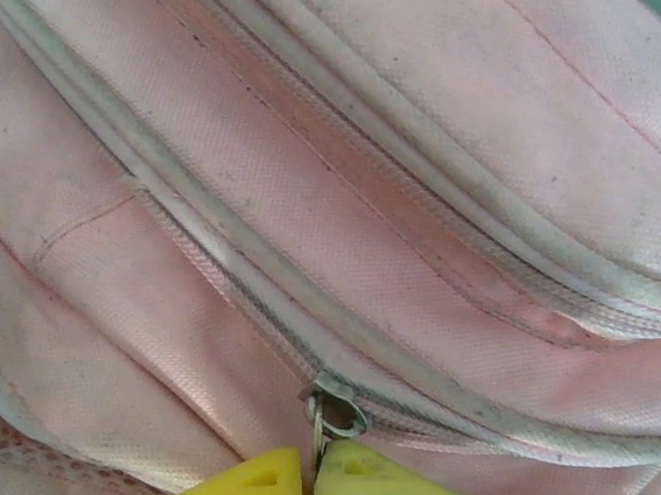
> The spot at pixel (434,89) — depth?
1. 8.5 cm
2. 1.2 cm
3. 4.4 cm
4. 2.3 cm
1
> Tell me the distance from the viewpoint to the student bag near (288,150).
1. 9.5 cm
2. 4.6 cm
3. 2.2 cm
1
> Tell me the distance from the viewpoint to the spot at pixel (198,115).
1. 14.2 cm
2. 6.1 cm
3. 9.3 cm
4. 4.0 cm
3
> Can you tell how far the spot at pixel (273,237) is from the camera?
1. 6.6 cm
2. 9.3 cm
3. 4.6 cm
2
